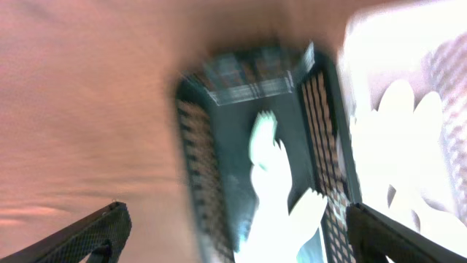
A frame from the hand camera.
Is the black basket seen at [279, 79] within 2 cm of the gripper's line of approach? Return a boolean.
False
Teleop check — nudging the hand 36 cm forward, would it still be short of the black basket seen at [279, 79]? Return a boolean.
False
